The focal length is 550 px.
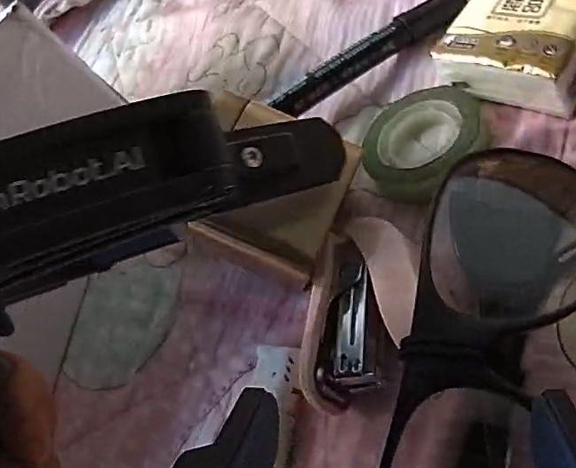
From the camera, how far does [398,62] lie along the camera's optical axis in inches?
9.12

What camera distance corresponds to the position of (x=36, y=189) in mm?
86

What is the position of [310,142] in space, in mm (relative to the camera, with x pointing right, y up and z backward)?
(6, 25, -148)

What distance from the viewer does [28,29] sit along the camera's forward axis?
261 mm

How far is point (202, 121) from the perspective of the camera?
0.323 ft

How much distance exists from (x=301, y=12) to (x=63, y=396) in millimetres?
248

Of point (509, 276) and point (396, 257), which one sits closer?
point (509, 276)

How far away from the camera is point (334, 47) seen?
0.266 m

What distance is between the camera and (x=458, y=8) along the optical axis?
22.4 cm

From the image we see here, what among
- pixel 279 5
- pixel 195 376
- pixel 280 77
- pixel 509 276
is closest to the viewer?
pixel 509 276

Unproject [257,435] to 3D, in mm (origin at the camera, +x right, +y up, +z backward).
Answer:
(-7, -40, -105)

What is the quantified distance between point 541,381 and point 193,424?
0.129 meters

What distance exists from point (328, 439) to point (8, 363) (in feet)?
0.325

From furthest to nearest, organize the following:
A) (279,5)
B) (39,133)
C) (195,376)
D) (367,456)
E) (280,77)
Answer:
(279,5)
(280,77)
(195,376)
(367,456)
(39,133)

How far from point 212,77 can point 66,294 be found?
152mm

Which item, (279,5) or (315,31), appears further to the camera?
(279,5)

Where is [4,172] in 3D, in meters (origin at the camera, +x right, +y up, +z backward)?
(-0.048, 0.010, -0.083)

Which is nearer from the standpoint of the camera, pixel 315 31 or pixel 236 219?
pixel 236 219

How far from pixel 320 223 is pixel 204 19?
0.273 metres

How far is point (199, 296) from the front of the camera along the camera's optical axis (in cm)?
23.2

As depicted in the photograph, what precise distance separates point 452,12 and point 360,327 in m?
0.152

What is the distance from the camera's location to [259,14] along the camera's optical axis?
1.093ft

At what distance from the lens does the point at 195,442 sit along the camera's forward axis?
195mm
